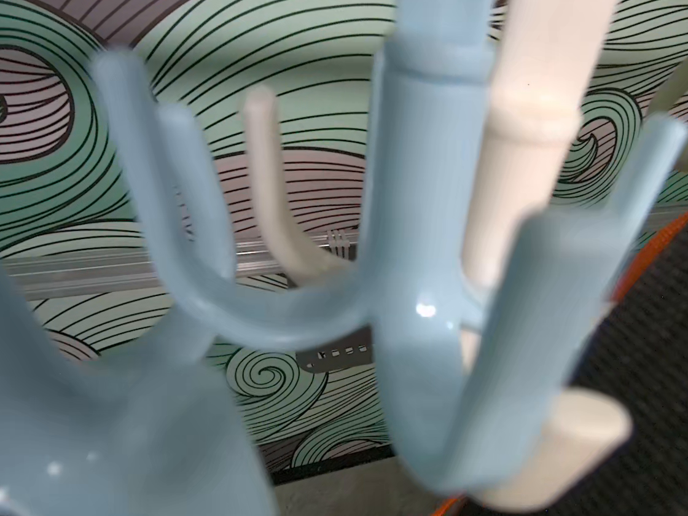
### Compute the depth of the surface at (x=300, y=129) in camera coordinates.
Roughly 18.1 in.

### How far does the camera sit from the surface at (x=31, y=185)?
Roughly 17.7 in.

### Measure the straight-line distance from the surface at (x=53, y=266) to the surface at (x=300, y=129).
Roughly 11.2 in.

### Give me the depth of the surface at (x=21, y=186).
Roughly 17.7 in.

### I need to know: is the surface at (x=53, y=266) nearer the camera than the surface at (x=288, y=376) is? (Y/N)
Y.

